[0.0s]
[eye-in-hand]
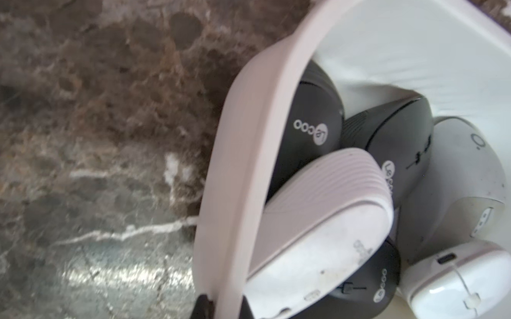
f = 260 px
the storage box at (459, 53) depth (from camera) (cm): 12.7
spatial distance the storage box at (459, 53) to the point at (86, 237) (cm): 19.6
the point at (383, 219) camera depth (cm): 11.7
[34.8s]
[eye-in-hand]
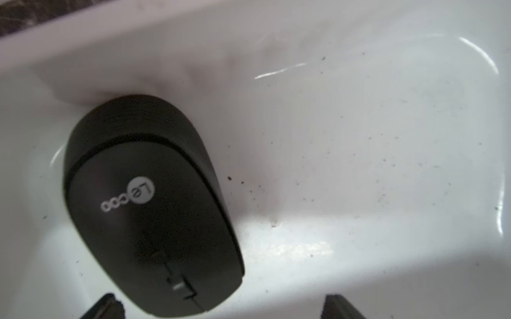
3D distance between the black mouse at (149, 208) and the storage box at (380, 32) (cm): 11.5
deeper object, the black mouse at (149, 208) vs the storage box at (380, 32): storage box
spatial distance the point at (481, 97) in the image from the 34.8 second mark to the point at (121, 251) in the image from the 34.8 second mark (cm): 16.6
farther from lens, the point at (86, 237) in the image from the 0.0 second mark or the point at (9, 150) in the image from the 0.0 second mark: point at (86, 237) in the image from the 0.0 second mark
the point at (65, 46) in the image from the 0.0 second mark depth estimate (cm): 10.3
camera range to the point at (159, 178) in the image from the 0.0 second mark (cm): 13.4
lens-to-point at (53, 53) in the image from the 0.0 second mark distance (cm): 10.2
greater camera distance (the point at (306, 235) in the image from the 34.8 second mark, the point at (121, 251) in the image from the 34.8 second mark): point at (306, 235) in the image from the 34.8 second mark
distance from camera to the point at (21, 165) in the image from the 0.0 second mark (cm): 10.5
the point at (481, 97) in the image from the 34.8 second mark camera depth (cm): 13.0
